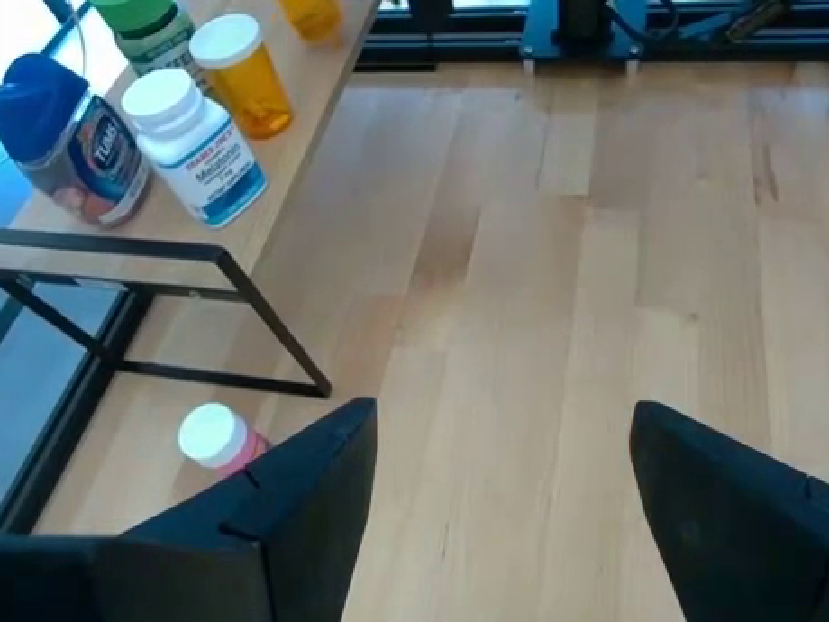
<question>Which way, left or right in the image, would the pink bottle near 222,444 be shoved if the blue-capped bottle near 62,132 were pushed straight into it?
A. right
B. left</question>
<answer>A</answer>
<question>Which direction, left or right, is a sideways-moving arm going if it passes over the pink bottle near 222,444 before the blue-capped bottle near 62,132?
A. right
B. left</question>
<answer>B</answer>
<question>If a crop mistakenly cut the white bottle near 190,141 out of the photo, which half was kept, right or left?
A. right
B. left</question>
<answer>A</answer>
